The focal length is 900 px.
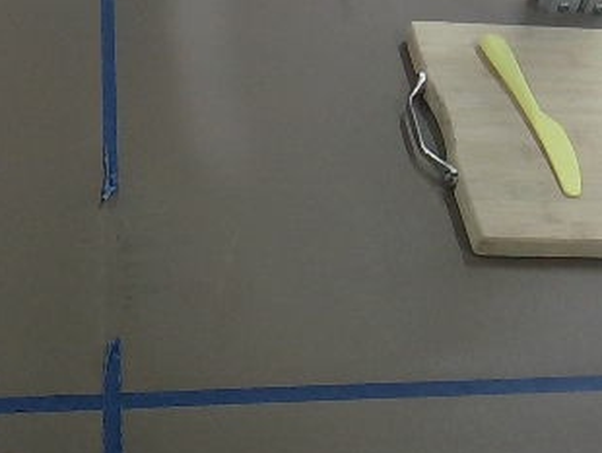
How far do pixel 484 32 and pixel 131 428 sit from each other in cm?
43.9

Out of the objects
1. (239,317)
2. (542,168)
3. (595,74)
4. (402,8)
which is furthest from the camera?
(402,8)

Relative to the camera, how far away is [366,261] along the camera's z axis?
0.57 metres

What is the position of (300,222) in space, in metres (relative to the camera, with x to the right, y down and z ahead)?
(-0.001, -0.002, 0.584)

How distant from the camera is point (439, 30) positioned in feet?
2.38

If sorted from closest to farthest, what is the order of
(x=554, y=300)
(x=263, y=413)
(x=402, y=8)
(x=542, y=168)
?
1. (x=263, y=413)
2. (x=554, y=300)
3. (x=542, y=168)
4. (x=402, y=8)

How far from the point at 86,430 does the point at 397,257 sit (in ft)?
0.74

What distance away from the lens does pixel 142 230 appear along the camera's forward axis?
55.9 cm

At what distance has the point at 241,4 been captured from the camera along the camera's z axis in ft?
2.45

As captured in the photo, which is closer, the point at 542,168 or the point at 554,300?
the point at 554,300

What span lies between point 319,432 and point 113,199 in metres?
0.21

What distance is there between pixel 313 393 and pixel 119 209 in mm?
177

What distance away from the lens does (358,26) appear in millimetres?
750

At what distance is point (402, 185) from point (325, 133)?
0.07 m

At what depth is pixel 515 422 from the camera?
0.50 m

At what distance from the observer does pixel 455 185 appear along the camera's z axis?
61.5 cm

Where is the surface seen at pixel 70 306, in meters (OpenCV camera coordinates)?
(-0.132, 0.046, 0.510)

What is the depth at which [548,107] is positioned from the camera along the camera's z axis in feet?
2.21

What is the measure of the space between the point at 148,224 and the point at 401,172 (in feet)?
0.59

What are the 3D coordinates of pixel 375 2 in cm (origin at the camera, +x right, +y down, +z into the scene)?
(6.2, -18.7, 77.6)

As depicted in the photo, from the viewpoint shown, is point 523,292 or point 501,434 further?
point 523,292

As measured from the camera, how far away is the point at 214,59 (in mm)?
693
